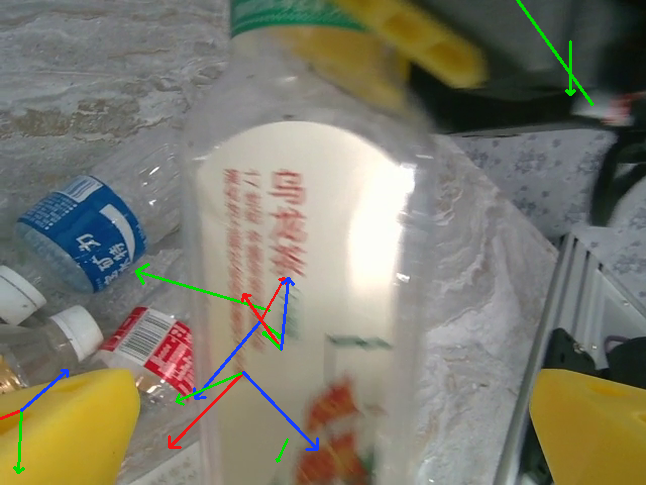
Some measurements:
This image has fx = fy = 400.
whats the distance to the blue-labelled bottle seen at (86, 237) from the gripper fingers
201 mm

